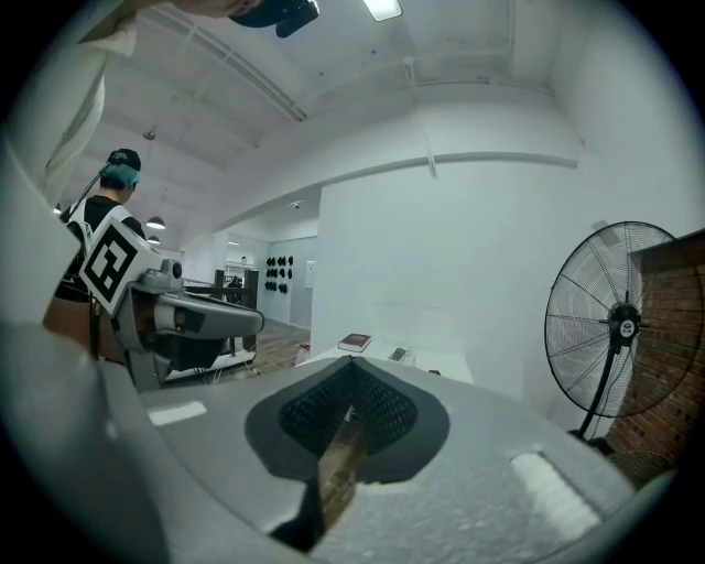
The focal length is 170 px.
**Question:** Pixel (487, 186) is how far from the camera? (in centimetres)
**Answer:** 84.0 centimetres

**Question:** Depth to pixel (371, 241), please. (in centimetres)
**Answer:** 119.7 centimetres

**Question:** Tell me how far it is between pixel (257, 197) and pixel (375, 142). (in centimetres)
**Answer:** 165.0 centimetres

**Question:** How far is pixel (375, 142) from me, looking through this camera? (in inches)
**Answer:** 46.7 inches

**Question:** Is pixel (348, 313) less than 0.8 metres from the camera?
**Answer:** Nope

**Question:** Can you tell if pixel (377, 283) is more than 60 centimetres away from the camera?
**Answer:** Yep

